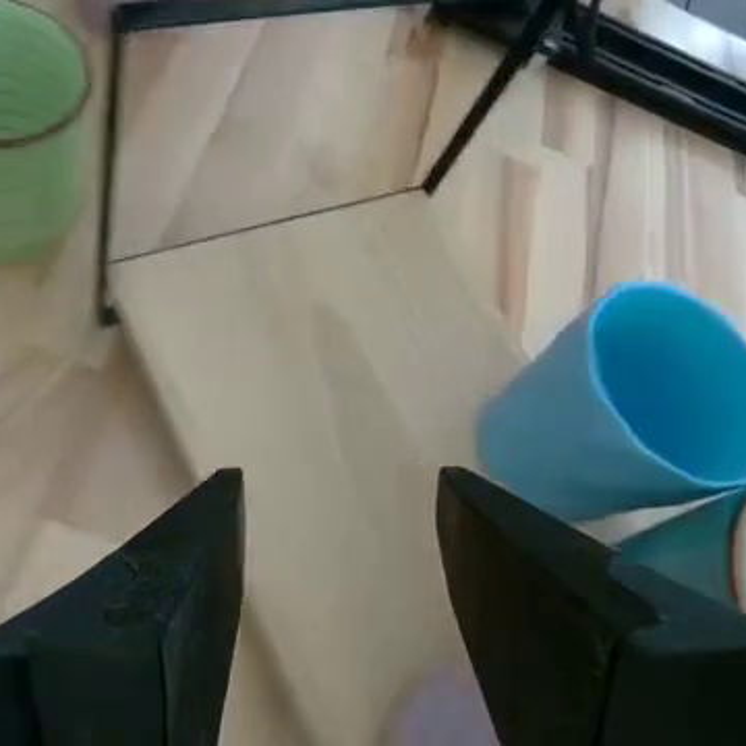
Sorting detections by x ascending, would the blue mug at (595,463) come after or before an object sitting exactly at the image centre?
after

Taking max over x of the image's centre point and the blue mug, which would be picked, the centre or the object?
the object

